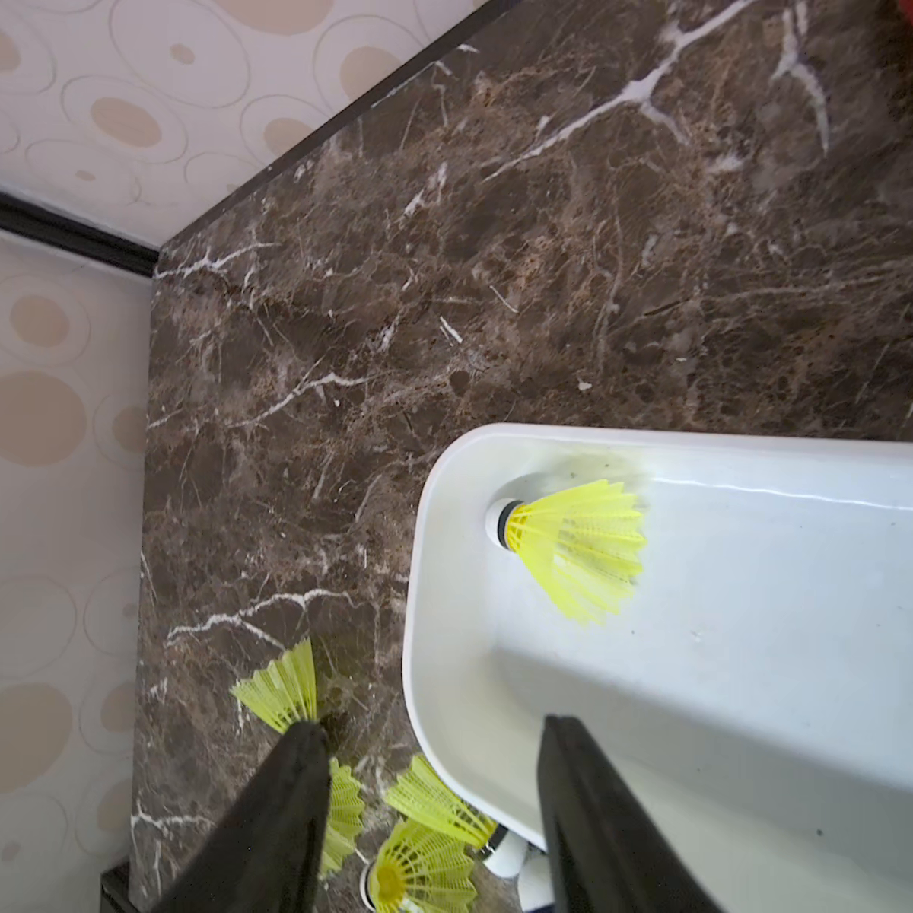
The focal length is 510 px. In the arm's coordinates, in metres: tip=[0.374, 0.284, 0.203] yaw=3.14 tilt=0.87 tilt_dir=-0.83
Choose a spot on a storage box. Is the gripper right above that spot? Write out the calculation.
Storage box: at (812, 673)
Going straight down, the gripper lands at: (688, 616)
Error right in the image ~ 0.047 m
Error up in the image ~ -0.017 m
Image right, in the arm's axes = (cos(yaw), sin(yaw)) = (cos(3.14), sin(3.14)) = (-1.000, 0.002)
Image up, in the arm's axes = (-sin(yaw), cos(yaw)) = (-0.002, -1.000)
Move = error right * image right + error up * image up = 0.047 * (-1.000, 0.002) + (-0.017) * (-0.002, -1.000) = (-0.047, 0.017) m
New position = tip + move = (0.374, 0.284) + (-0.047, 0.017) = (0.327, 0.301) m
Distance to move = sqrt((-0.047)**2 + 0.017**2) = 0.050 m
Lined up (within 0.02 m)? 0.050 >= 0.02, so no
